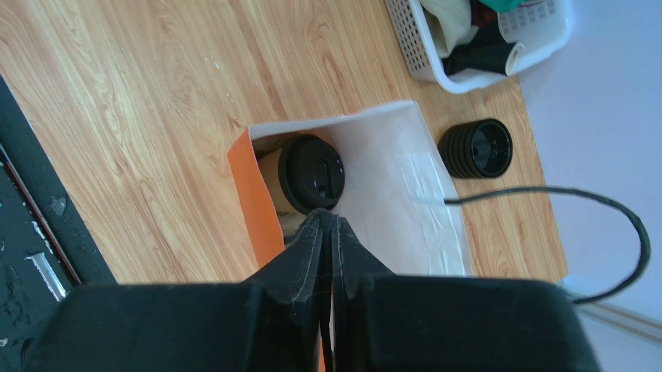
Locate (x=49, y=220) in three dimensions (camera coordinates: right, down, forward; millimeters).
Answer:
(-323, 41, 384)

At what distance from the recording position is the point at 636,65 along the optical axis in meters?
0.446

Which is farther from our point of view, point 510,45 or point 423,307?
point 510,45

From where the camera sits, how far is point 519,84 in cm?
60.0

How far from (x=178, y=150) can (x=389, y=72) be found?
12.73 inches

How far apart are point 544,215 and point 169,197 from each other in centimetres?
65.9

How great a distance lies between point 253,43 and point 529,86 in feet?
1.581

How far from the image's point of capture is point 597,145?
529 millimetres

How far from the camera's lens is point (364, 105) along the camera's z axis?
49.7 cm

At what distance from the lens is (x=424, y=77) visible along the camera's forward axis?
0.475m

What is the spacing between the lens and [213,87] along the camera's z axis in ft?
1.386

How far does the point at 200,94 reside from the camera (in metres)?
0.418

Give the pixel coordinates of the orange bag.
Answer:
(389,174)

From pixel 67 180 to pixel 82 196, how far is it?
23 millimetres

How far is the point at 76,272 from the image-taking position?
392mm

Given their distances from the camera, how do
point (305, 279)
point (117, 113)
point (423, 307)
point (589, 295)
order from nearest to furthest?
point (423, 307), point (305, 279), point (117, 113), point (589, 295)

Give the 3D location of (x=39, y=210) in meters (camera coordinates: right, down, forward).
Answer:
(-0.328, 0.029, 0.376)

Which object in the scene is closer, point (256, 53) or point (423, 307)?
point (423, 307)
